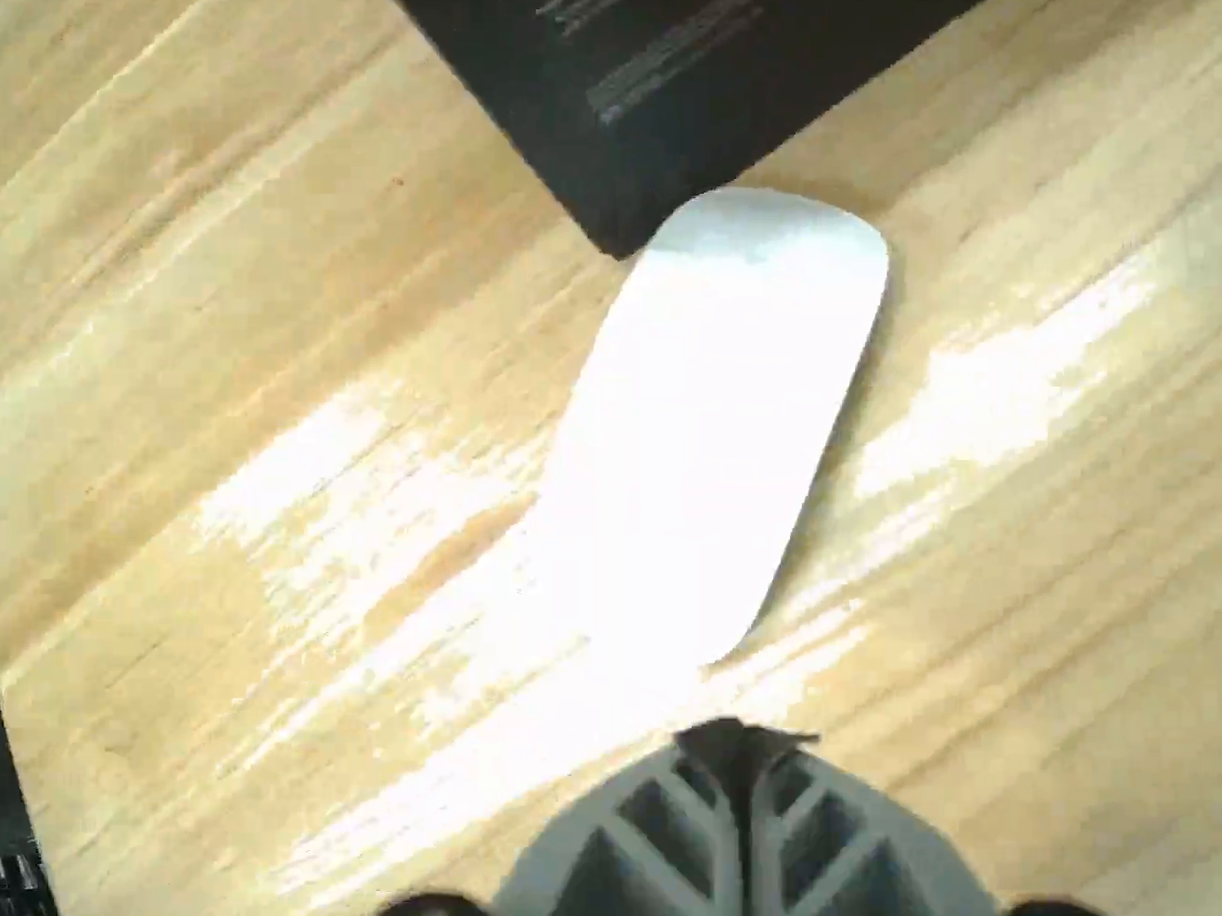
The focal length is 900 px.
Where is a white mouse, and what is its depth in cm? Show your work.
Pixel: (689, 446)
Endpoints: (613, 642), (787, 194)
Size in the image = √((787 - 613)² + (642 - 194)²) = 481 px
Actual size ≈ 10.9 cm
Distance from the camera = focal length × actual size / size in the image = 900 × 10.9 / 481 = 20.4 cm
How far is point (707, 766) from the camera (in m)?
0.105
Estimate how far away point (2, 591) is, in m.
0.248
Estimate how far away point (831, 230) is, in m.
0.201
